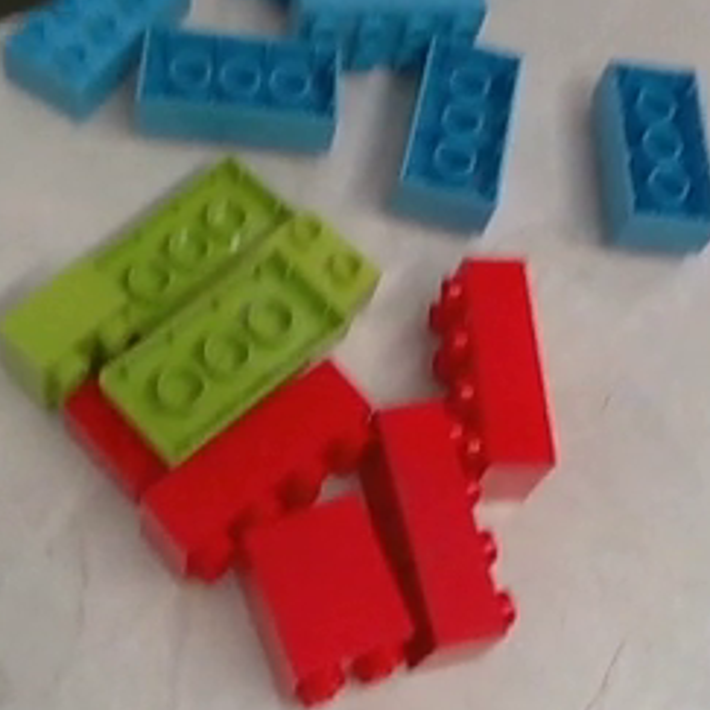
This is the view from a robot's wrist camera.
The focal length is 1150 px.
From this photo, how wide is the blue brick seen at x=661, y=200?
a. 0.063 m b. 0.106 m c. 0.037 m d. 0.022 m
c.
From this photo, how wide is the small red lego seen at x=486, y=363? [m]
0.027 m
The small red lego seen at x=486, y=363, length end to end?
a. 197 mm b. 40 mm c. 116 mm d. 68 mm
d.
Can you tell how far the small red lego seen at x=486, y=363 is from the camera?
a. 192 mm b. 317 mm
b.
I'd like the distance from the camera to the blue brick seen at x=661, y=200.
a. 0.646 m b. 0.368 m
b.
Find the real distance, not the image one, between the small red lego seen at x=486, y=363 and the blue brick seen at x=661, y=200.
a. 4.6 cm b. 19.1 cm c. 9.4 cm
c.
